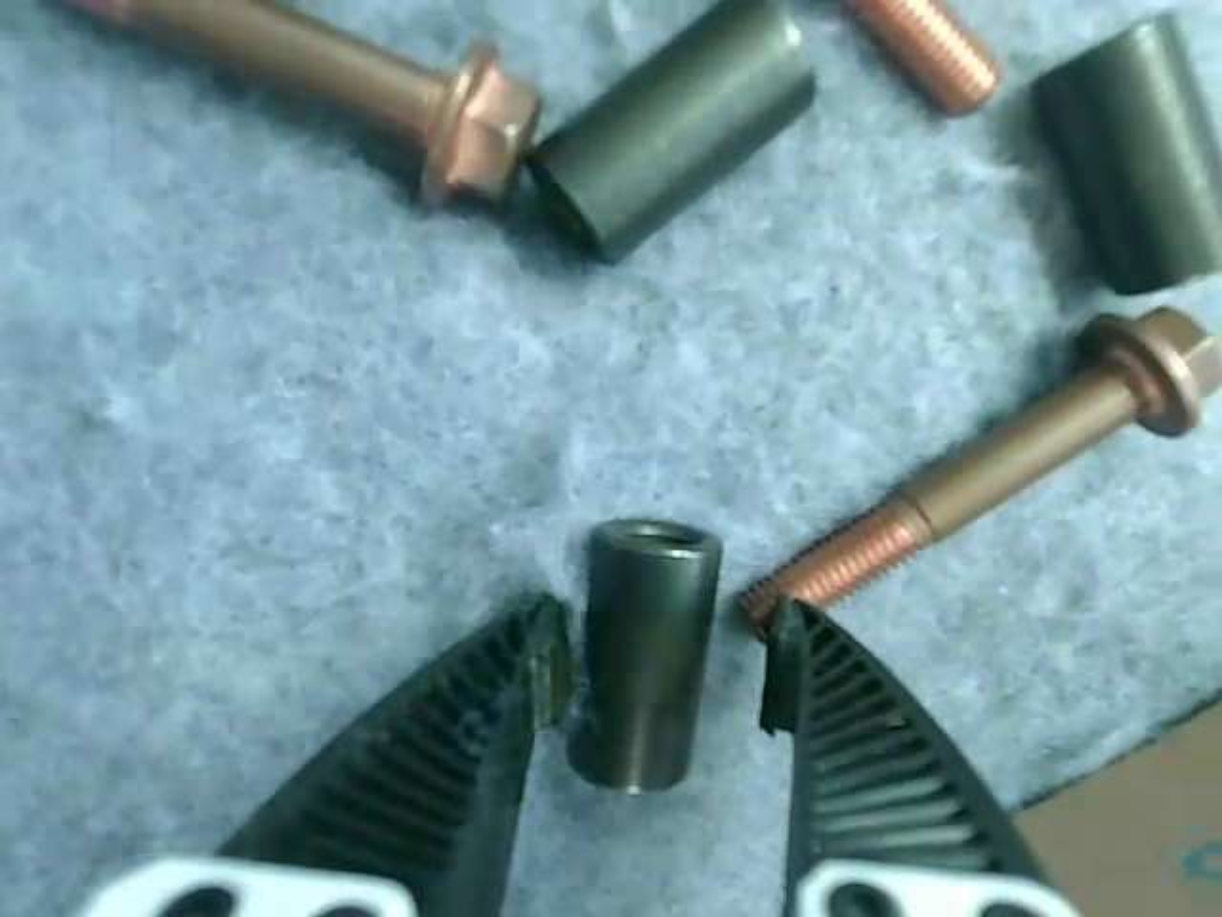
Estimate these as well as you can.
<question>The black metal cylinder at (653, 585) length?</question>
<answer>0.04 meters</answer>
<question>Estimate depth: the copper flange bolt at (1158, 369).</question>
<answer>0.12 meters</answer>
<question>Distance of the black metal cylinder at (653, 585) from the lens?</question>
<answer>0.11 meters</answer>
